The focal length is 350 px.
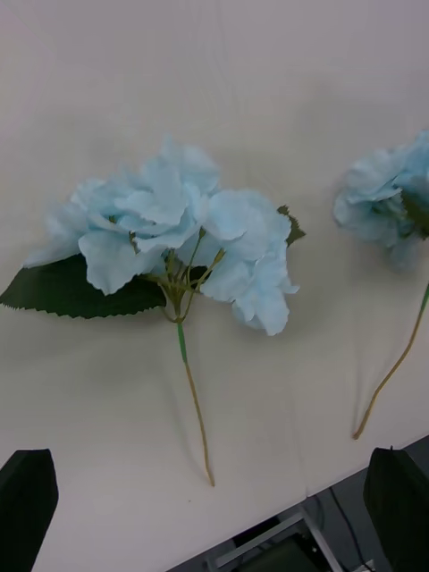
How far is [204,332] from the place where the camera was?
11.84 inches

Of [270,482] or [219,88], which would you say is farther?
[270,482]

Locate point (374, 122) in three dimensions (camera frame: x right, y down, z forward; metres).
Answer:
(0.151, -0.152, 0.323)

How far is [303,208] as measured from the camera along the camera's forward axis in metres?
0.313

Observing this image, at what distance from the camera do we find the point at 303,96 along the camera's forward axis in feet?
0.971

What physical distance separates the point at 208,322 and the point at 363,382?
0.626 ft

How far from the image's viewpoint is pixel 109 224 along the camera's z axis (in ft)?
0.597

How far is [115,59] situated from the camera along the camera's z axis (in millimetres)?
246

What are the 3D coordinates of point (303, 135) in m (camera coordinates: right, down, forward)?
(0.079, -0.131, 0.302)

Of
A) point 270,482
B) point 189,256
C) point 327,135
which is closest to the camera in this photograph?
point 189,256

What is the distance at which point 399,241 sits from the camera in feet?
1.111

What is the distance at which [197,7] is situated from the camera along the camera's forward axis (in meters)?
0.257

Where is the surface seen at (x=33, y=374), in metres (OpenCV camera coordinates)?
(-0.134, 0.066, 0.261)

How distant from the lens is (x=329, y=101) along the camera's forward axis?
0.999ft

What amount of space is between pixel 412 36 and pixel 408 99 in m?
0.055

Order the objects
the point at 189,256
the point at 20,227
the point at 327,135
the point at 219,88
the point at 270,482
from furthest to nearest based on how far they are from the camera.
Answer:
the point at 270,482
the point at 327,135
the point at 219,88
the point at 20,227
the point at 189,256

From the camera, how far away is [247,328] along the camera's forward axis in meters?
0.314

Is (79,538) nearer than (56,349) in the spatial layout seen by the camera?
No

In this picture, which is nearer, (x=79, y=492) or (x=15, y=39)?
(x=15, y=39)

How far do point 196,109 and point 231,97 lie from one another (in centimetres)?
3.2

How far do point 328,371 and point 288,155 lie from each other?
0.212m

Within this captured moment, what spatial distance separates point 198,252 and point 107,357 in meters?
0.126

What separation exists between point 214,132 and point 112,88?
0.267 feet
